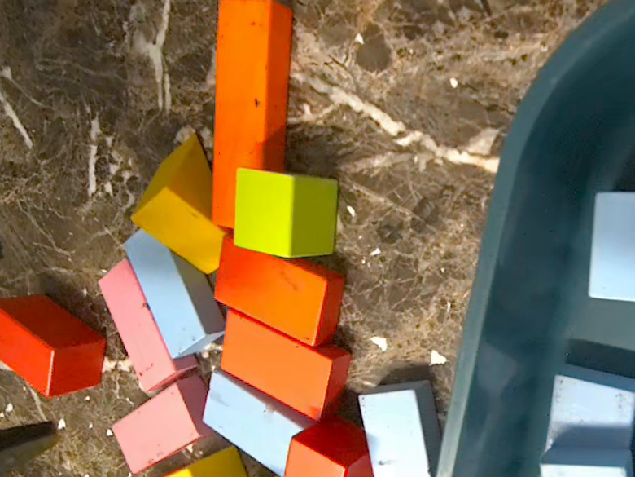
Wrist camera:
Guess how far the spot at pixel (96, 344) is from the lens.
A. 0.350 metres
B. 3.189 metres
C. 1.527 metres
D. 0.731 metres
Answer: A
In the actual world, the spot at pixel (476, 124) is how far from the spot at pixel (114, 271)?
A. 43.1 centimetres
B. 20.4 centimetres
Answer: B
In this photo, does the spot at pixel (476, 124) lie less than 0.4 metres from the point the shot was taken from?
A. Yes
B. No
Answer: A
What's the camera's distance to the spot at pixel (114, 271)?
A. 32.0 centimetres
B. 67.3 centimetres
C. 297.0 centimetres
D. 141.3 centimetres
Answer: A
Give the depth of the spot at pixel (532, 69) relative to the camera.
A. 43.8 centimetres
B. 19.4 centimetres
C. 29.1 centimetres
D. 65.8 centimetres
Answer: B
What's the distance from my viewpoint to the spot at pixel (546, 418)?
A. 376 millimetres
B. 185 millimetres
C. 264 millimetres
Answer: B
